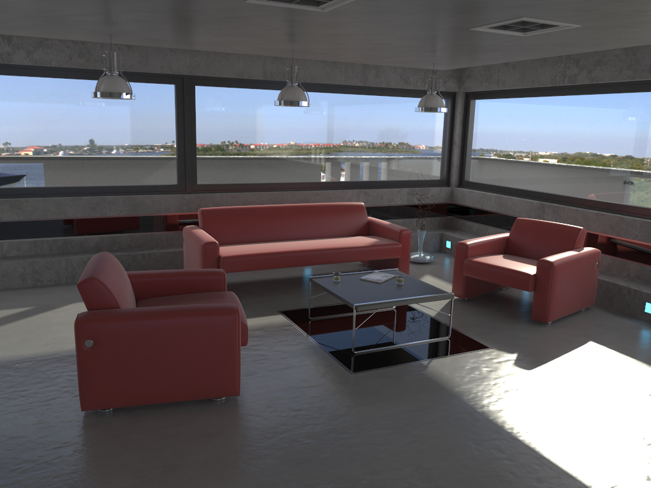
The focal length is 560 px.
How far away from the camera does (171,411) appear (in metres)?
3.74

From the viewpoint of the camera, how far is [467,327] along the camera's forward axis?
5.47 metres

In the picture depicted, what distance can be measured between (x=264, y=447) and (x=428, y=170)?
6.47 m

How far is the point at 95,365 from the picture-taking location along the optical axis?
11.7ft

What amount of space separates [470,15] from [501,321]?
3.08m

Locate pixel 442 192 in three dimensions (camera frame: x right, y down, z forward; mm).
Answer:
(1880, -820, 9036)

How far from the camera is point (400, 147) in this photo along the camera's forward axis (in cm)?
870

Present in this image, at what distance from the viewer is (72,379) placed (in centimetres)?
416

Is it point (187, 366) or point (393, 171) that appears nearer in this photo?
point (187, 366)

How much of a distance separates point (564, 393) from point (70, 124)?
5.98 meters

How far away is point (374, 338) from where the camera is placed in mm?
5133

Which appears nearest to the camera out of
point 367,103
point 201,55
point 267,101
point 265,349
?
point 265,349

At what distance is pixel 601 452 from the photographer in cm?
339

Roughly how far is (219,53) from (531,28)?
409cm

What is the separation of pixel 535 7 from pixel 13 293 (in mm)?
5761

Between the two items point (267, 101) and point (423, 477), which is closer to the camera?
point (423, 477)

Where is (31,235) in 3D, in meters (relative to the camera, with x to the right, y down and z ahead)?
(-3.45, -0.10, 6.61)

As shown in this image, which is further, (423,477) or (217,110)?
(217,110)

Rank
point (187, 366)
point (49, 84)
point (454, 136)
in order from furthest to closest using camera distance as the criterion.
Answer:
point (454, 136) > point (49, 84) > point (187, 366)

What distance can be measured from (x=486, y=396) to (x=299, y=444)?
1.48 metres

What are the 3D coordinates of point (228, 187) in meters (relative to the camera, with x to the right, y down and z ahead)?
(-1.31, -0.76, 7.61)

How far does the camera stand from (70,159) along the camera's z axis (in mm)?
6772

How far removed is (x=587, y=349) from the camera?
501 centimetres
